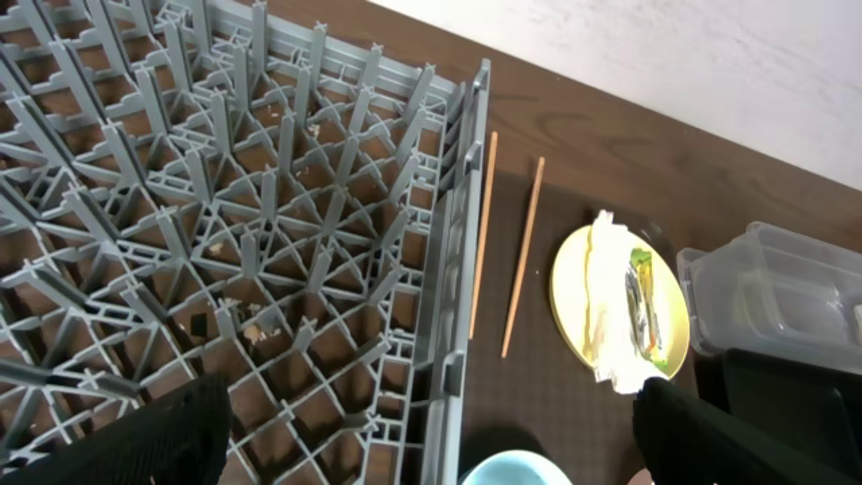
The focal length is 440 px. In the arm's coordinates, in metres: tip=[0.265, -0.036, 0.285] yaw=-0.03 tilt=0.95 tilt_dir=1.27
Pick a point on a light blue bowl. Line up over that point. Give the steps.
Light blue bowl: at (531, 464)
Where the gripper would land: (299, 434)
Offset right in the picture ≈ 0.183 m
Offset up in the picture ≈ -0.020 m
Picture right, in the arm's axes = (cos(yaw), sin(yaw)) = (cos(-0.03), sin(-0.03)) = (1.000, -0.030)
Picture up, in the arm's axes = (-sin(yaw), cos(yaw)) = (0.030, 1.000)
Move = offset right × picture right + offset up × picture up = 0.183 × (1.000, -0.030) + (-0.020) × (0.030, 1.000) = (0.182, -0.025) m
New position = tip + move = (0.265, -0.036) + (0.182, -0.025) = (0.447, -0.061) m
Length of the move = √(0.182² + (-0.025)²) = 0.184 m
Already lined up (within 0.02 m)? 0.184 ≥ 0.02, so no
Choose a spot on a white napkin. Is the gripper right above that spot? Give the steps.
White napkin: at (624, 368)
Where the gripper would land: (299, 434)
Offset right in the picture ≈ 0.298 m
Offset up in the picture ≈ 0.065 m
Picture right, in the arm's axes = (cos(yaw), sin(yaw)) = (cos(-0.03), sin(-0.03)) = (1.000, -0.030)
Picture up, in the arm's axes = (-sin(yaw), cos(yaw)) = (0.030, 1.000)
Move = offset right × picture right + offset up × picture up = 0.298 × (1.000, -0.030) + 0.065 × (0.030, 1.000) = (0.300, 0.056) m
New position = tip + move = (0.265, -0.036) + (0.300, 0.056) = (0.565, 0.020) m
Length of the move = √(0.300² + 0.056²) = 0.305 m
Lined up (within 0.02 m)? 0.305 ≥ 0.02, so no
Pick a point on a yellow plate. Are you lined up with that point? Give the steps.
Yellow plate: at (570, 264)
Where the gripper would land: (299, 434)
Offset right in the picture ≈ 0.271 m
Offset up in the picture ≈ 0.182 m
Picture right, in the arm's axes = (cos(yaw), sin(yaw)) = (cos(-0.03), sin(-0.03)) = (1.000, -0.030)
Picture up, in the arm's axes = (-sin(yaw), cos(yaw)) = (0.030, 1.000)
Move = offset right × picture right + offset up × picture up = 0.271 × (1.000, -0.030) + 0.182 × (0.030, 1.000) = (0.276, 0.174) m
New position = tip + move = (0.265, -0.036) + (0.276, 0.174) = (0.541, 0.138) m
Length of the move = √(0.276² + 0.174²) = 0.326 m
Lined up (within 0.02 m)? 0.326 ≥ 0.02, so no
